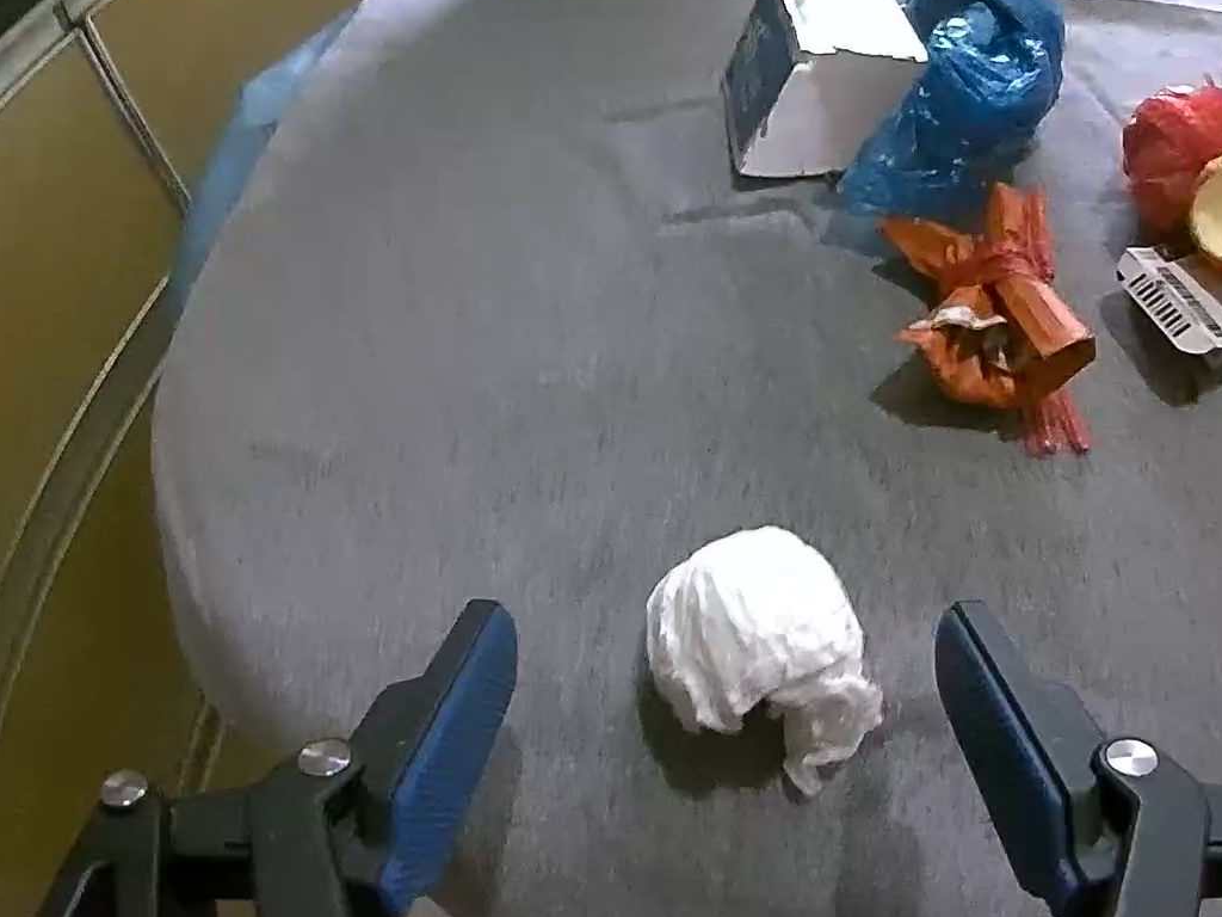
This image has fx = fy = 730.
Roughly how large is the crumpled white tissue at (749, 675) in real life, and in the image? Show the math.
Actual size ≈ 4.1 cm
Endpoints: (692, 732), (842, 583)
Size in pixels = √((842 - 692)² + (732 - 583)²) = 211 px
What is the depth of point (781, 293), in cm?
22.1
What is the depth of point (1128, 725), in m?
0.14
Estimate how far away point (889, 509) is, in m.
0.18
